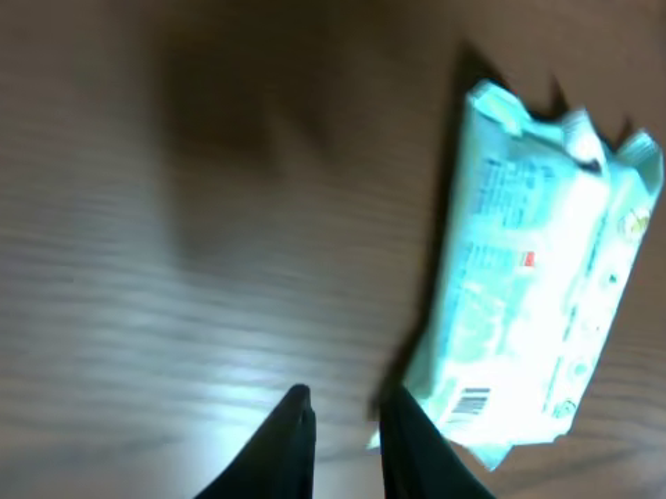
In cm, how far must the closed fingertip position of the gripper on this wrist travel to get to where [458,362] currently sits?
6.7

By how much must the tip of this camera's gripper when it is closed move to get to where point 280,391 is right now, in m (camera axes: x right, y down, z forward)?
(-0.020, 0.019, 0.071)

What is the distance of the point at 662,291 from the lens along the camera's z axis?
193 millimetres

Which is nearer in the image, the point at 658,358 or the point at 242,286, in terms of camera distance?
the point at 242,286

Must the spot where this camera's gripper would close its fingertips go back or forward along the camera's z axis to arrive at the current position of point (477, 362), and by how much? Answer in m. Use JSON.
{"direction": "forward", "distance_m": 0.055}

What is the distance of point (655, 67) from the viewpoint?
165 millimetres

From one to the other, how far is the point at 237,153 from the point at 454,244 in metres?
0.075

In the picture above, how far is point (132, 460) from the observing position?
6.35 inches

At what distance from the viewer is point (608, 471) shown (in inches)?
8.47

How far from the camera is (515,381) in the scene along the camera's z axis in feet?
0.520

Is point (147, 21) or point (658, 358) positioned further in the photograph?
point (658, 358)

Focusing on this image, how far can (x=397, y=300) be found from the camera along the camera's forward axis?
167 millimetres

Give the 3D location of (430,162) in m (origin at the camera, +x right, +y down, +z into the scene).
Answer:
(0.034, -0.030, 0.156)

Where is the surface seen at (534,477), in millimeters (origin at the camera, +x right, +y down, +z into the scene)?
(94, 106, 205)

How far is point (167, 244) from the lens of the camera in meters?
0.145

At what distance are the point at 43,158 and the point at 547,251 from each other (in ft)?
0.513

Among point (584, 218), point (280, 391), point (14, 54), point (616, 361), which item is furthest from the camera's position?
point (616, 361)

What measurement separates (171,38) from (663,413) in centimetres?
26.4

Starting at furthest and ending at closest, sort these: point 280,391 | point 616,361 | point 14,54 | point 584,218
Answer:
point 616,361 > point 280,391 > point 584,218 > point 14,54

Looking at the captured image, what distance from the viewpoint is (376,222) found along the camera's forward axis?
0.157m

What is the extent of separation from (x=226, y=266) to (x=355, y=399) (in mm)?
72

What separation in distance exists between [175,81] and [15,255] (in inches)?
2.80

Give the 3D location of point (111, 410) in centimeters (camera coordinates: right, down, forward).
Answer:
(-7.6, 5.5, 15.5)

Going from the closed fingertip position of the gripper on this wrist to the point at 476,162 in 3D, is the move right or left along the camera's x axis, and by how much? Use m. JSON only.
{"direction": "right", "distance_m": 0.042}

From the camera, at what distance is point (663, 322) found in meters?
0.198
